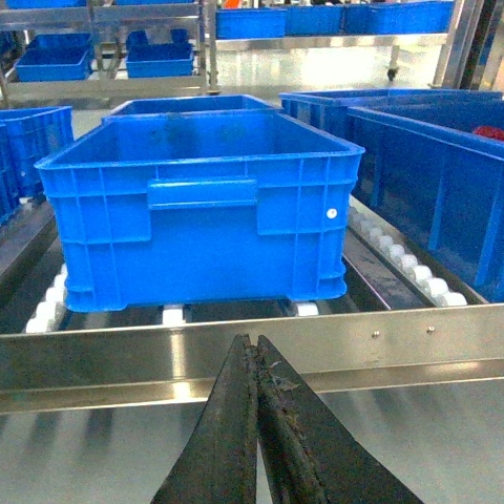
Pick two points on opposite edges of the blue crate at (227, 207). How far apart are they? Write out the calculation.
Real span ≈ 29.1 cm
Endpoints: (56, 216), (348, 201)
Span in the image = √((348 − 56)² + (216 − 201)²) = 292 px
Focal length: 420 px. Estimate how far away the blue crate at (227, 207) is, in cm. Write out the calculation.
Distance = focal length × real span ÷ span in the image = 420 × 29.1 ÷ 292 = 41.9 cm
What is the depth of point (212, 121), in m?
0.804
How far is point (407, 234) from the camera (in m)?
0.640
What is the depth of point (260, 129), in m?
0.818
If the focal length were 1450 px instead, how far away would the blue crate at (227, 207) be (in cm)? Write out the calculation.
Distance = focal length × real span ÷ span in the image = 1450 × 29.1 ÷ 292 = 144.5 cm
